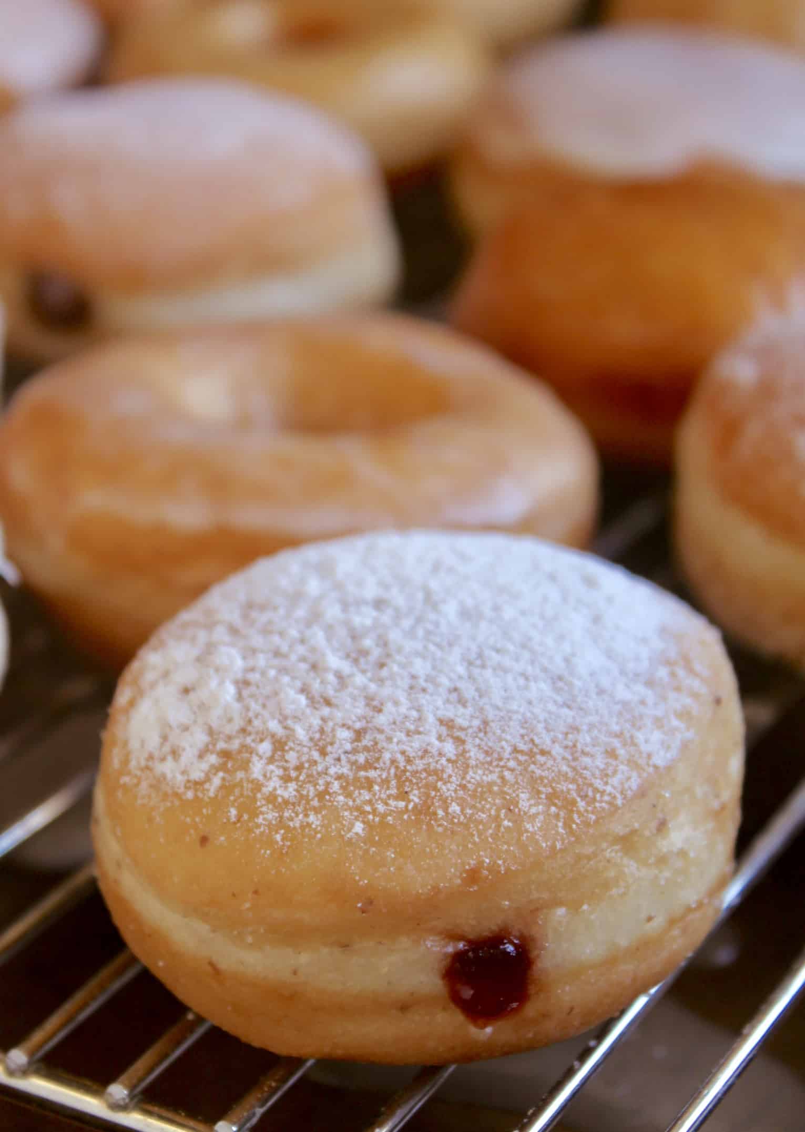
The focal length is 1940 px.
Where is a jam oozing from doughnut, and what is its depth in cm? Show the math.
Pixel: (489, 978)
Edge pixels: (462, 1012), (520, 939)
Span in the image = sqrt((520 - 462)**2 + (1012 - 939)**2) = 93 px
True span ~ 1.2 cm
Distance from the camera = focal length * true span / span in the image = 1940 * 1.2 / 93 = 25.0 cm
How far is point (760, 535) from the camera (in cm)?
34.4
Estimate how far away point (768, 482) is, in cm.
34.1
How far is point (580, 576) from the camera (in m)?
0.30
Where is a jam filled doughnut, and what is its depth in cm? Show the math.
Pixel: (420, 795)
Edge pixels: (94, 840), (737, 754)
Span in the image = sqrt((737 - 94)**2 + (840 - 754)**2) = 649 px
True span ~ 8.9 cm
Distance from the camera = focal length * true span / span in the image = 1940 * 8.9 / 649 = 26.6 cm
